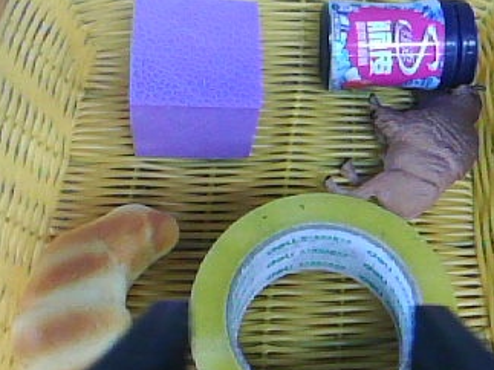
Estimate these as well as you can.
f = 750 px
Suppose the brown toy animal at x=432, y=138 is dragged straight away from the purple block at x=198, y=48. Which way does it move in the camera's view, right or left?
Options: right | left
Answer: right
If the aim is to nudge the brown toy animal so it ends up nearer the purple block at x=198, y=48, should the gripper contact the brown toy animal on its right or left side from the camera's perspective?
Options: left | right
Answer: right
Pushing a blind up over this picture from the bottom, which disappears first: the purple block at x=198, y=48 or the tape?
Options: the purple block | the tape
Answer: the tape
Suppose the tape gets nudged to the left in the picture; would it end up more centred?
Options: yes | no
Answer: yes
